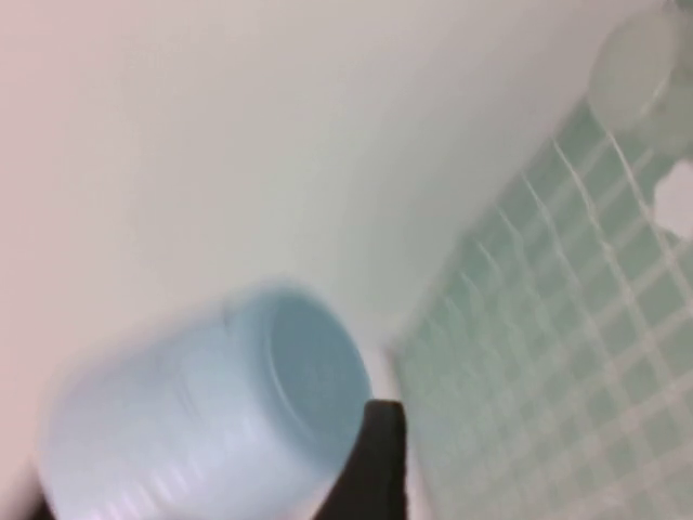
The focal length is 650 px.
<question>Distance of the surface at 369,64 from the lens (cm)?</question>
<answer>approximately 48.1 cm</answer>
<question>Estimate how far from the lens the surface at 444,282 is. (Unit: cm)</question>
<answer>approximately 70.5 cm</answer>
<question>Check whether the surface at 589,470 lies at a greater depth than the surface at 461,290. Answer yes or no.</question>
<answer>no</answer>
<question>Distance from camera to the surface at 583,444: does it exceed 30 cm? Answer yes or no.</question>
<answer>yes</answer>
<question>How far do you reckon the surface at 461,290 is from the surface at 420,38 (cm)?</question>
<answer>approximately 27.3 cm</answer>
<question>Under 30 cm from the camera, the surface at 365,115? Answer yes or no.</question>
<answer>no</answer>
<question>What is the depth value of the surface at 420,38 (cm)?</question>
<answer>approximately 47.0 cm</answer>
